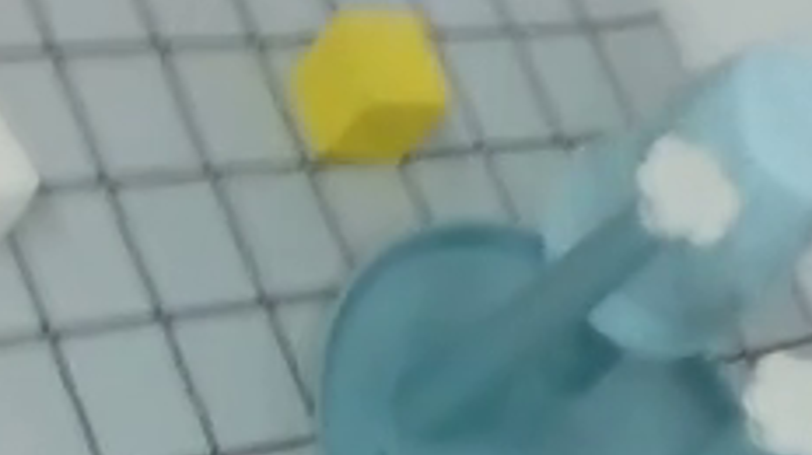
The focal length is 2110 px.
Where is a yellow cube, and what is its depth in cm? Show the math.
Pixel: (369, 92)
Edge pixels: (292, 85), (446, 85)
Size in pixels = 446 - 292 = 154 px
Real size: about 5.3 cm
Distance = focal length * real size / size in pixels = 2110 * 5.3 / 154 = 72.6 cm
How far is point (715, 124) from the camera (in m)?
0.613
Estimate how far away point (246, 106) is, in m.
0.710
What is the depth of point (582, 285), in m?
0.619
